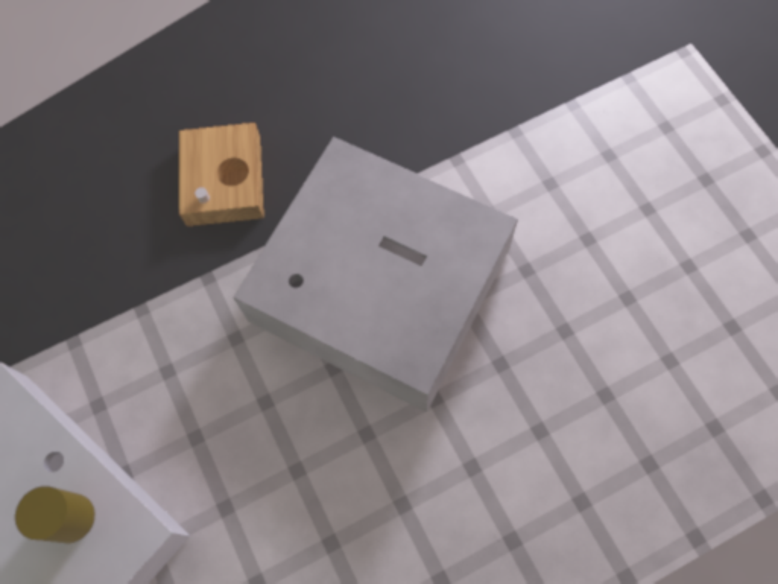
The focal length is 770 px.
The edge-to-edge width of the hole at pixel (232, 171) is 25 millimeters.
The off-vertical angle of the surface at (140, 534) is 90 deg.
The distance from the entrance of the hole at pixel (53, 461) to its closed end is 8 millimeters.
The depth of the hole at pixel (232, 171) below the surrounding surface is 19 millimeters.
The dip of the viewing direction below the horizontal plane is 69 deg.
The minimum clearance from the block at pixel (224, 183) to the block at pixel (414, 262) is 33 millimeters.
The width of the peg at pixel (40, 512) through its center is 30 millimeters.
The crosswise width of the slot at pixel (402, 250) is 9 millimeters.
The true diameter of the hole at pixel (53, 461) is 13 millimeters.
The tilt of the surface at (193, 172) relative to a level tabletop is 0 deg.
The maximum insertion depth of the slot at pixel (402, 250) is 5 millimeters.
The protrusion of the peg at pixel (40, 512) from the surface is 41 millimeters.
